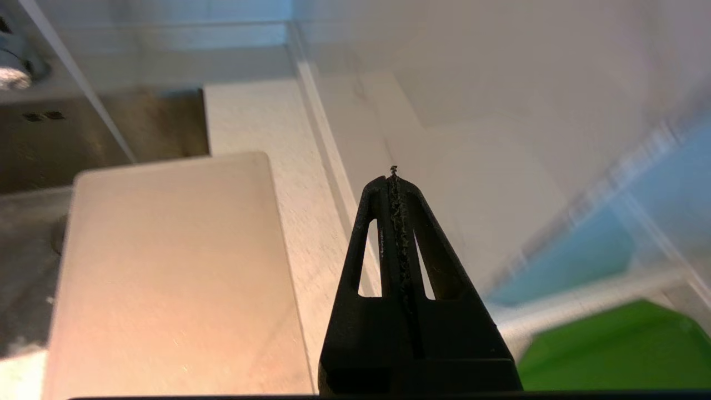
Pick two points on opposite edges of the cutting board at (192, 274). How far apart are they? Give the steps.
Actual span ≈ 24.6 cm
Edges: (59, 278), (289, 272)
Span in pixels = √((289 − 59)² + (278 − 272)²) = 230 px
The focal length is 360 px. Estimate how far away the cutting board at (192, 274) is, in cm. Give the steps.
Distance = focal length × actual span ÷ span in pixels = 360 × 24.6 ÷ 230 = 38.5 cm
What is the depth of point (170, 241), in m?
0.426
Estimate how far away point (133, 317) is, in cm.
36.8
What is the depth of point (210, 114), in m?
0.586
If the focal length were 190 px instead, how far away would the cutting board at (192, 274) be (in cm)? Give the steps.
Distance = focal length × actual span ÷ span in pixels = 190 × 24.6 ÷ 230 = 20.3 cm
